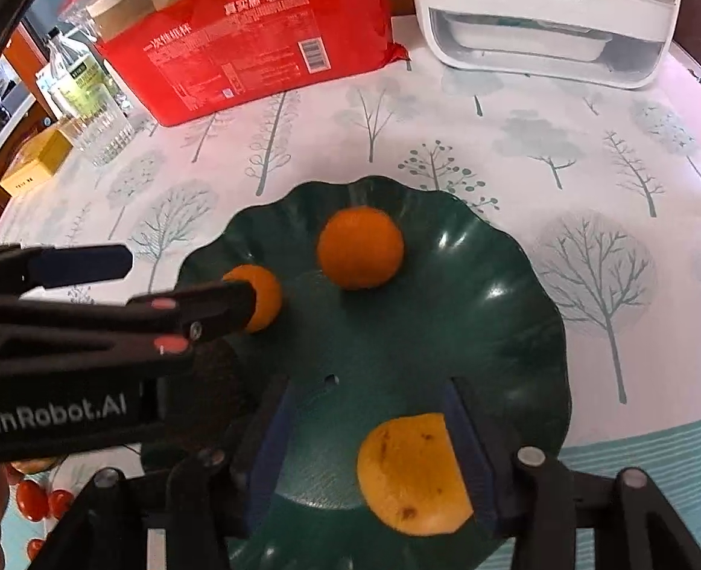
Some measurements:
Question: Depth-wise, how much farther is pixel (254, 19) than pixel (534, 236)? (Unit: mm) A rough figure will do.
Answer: 47 mm.

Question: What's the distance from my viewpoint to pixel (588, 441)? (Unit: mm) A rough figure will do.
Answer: Maybe 150 mm.

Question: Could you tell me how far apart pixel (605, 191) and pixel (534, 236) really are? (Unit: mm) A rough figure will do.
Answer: Around 77 mm.

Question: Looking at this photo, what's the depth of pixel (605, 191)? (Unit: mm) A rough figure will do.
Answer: I'd estimate 213 mm.

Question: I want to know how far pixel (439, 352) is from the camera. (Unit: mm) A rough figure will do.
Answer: Somewhere near 183 mm.

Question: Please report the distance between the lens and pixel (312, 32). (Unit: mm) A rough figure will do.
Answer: Pixel (312, 32) sits about 279 mm away.

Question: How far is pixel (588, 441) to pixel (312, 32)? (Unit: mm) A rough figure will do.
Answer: Around 374 mm, point to point.

